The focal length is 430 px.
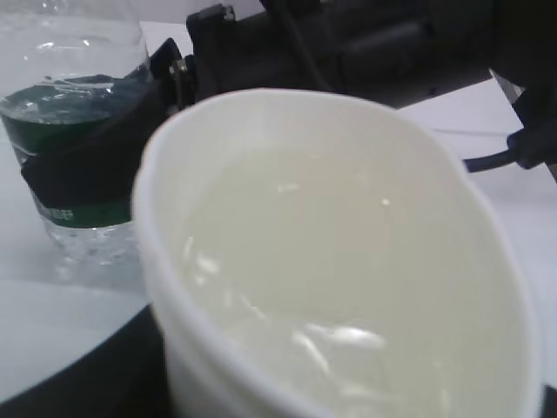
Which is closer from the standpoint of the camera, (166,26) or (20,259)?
(20,259)

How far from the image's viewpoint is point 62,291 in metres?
0.227

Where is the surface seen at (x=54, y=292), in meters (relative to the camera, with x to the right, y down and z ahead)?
(-0.117, 0.051, 0.226)

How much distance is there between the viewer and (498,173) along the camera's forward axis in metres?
0.315

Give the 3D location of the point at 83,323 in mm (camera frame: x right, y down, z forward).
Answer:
(-96, 63, 213)

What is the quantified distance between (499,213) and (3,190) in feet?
1.074

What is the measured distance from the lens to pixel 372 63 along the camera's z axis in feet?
0.568

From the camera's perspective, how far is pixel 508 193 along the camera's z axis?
297 millimetres

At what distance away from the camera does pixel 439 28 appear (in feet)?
0.558

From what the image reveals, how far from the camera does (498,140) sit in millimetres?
350

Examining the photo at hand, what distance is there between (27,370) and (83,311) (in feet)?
0.114

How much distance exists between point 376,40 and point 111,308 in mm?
179

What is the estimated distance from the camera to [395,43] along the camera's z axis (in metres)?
0.171

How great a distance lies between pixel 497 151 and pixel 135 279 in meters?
0.282

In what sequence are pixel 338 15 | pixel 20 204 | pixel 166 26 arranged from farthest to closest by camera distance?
pixel 166 26 → pixel 20 204 → pixel 338 15

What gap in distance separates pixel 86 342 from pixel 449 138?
29.6cm

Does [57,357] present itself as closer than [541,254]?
Yes

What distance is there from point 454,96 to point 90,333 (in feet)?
1.190

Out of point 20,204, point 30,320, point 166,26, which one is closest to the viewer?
point 30,320

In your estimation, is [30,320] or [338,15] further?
[30,320]

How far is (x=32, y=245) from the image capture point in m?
0.251

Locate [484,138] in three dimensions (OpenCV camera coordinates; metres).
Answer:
(0.168, -0.046, 0.352)

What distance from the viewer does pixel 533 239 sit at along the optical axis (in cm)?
26.4
